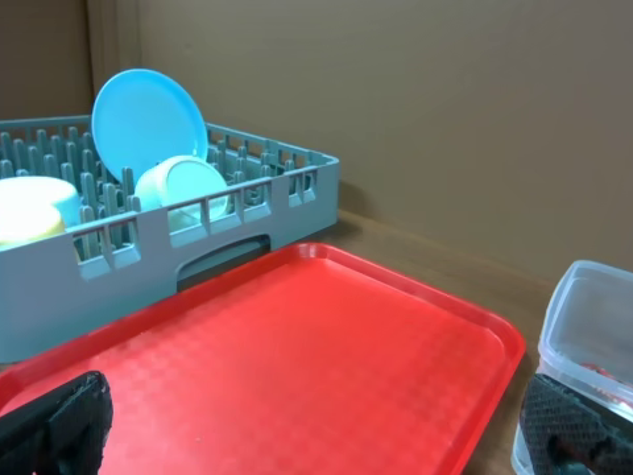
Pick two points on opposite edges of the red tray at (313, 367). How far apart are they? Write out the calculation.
Real size ≈ 41.2 cm
Edge pixels: (32, 359), (518, 359)
Apparent size = 518 − 32 = 486 px
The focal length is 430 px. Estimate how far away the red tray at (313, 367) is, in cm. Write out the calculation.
Distance = focal length × real size / apparent size = 430 × 41.2 / 486 = 36.5 cm
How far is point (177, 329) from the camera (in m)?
0.406
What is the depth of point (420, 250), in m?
0.621
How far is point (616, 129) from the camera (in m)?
0.487
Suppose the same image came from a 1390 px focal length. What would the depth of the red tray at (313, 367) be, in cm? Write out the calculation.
Distance = focal length × real size / apparent size = 1390 × 41.2 / 486 = 117.8 cm
